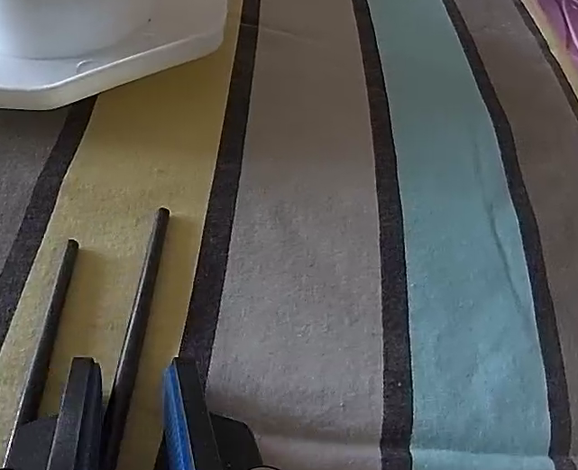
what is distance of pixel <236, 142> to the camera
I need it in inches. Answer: About 7.0 in.
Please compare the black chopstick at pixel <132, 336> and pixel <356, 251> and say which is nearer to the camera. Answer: Closer: the black chopstick at pixel <132, 336>
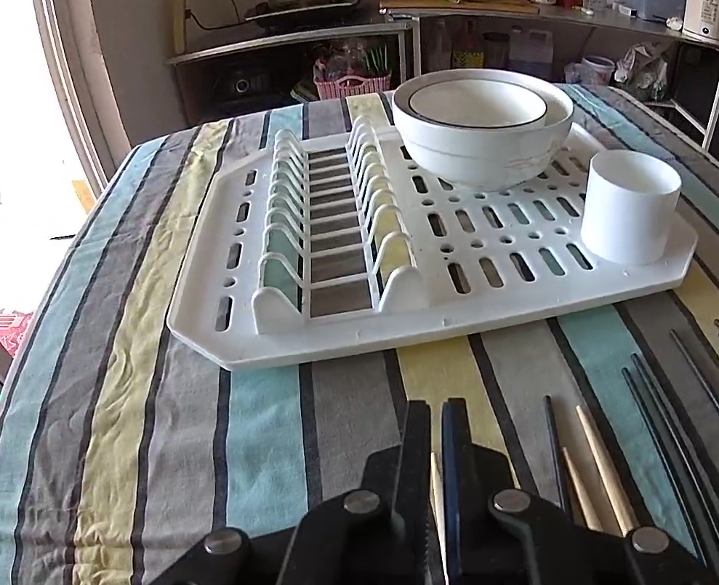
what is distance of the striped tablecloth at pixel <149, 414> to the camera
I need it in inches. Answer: About 9.8 in.
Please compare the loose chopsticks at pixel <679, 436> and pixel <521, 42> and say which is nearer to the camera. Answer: Closer: the loose chopsticks at pixel <679, 436>
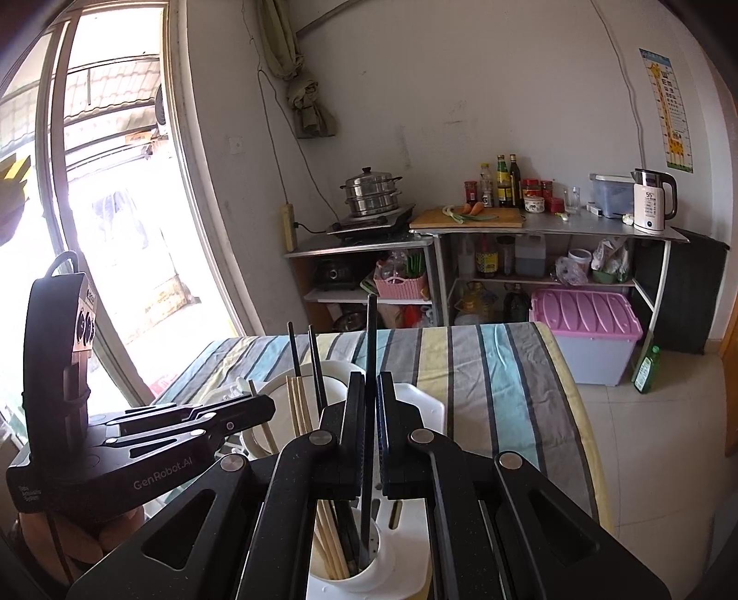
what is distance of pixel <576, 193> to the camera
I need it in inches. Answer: About 37.0 in.
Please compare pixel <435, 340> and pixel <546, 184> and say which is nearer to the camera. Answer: Closer: pixel <435, 340>
